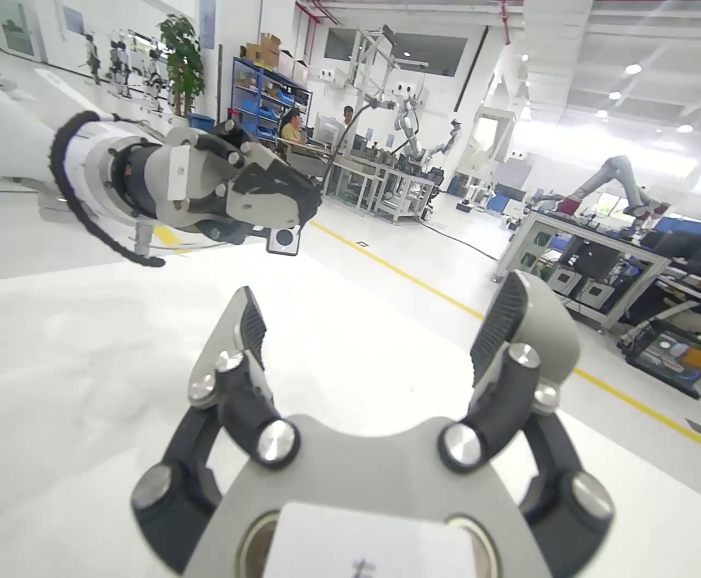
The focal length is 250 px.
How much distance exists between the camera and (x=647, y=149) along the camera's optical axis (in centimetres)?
472.4

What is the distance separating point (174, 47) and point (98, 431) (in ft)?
20.069

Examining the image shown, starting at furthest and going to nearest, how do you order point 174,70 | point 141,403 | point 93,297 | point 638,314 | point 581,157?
point 581,157, point 174,70, point 638,314, point 93,297, point 141,403

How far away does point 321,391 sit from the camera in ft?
1.107

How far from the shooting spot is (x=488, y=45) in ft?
16.728

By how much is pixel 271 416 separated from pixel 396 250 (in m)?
2.996

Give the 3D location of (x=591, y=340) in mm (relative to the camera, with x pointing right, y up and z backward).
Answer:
(2181, -691, -2419)

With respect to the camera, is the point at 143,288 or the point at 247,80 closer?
the point at 143,288

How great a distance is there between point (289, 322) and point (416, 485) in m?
0.425

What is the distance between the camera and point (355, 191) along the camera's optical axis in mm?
4419

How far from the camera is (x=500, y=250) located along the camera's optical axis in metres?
4.499

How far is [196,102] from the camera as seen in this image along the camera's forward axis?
4.501m

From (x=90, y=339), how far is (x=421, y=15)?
305.68 inches

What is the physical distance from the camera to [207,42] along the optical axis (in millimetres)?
4029

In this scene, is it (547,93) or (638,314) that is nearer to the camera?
(638,314)

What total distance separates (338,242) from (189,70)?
14.446ft

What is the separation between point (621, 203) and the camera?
3311mm

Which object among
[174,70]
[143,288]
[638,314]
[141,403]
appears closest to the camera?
[141,403]

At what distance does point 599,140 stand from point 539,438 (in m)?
7.414

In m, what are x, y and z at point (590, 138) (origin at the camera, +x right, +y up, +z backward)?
(4.630, 2.798, -5.163)

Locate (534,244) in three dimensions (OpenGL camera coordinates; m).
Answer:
(1.948, 0.313, -2.913)

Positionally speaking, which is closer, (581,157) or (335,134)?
(335,134)

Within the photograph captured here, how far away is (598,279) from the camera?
8.820 ft
